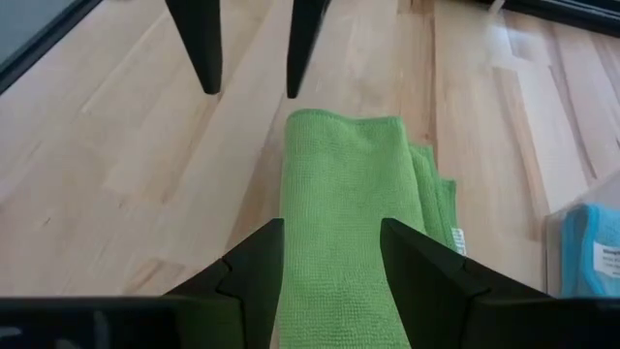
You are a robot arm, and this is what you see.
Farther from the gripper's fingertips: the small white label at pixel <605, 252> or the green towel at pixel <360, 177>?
small white label
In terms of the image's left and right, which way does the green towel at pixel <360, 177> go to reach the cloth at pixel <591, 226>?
right
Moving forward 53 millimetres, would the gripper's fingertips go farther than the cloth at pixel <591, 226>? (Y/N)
N
